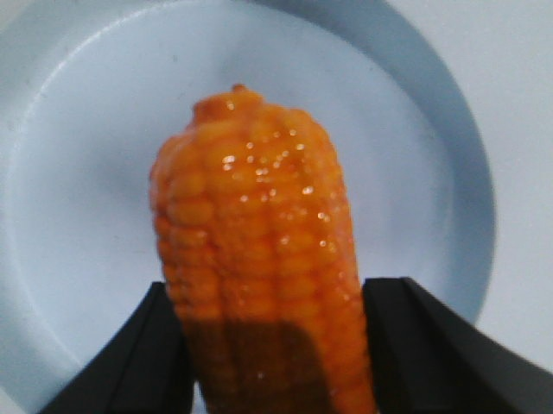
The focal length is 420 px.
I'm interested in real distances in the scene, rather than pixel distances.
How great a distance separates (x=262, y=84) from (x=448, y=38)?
2.58 inches

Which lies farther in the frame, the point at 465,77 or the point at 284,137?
the point at 465,77

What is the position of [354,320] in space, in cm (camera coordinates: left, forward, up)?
(-1.7, 9.0, -2.6)

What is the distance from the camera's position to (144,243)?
0.511ft

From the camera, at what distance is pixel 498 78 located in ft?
0.487

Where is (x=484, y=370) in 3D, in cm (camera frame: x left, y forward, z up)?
(-3.6, 7.3, -2.9)

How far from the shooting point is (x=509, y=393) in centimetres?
6.7

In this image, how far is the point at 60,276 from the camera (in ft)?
0.519

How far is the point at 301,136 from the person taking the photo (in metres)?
0.084

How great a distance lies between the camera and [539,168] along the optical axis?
0.153 meters

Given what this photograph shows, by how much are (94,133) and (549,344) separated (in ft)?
0.606

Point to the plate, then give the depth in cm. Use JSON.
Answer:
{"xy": [77, 172], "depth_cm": 15.3}

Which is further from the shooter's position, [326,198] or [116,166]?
[116,166]

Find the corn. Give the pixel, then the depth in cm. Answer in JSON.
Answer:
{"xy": [260, 251], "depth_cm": 8.1}

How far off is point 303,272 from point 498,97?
0.110 meters

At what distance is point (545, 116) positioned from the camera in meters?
0.150

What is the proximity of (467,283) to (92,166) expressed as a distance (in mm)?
142

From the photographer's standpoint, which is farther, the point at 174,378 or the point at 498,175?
the point at 498,175

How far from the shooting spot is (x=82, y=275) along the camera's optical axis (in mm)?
158
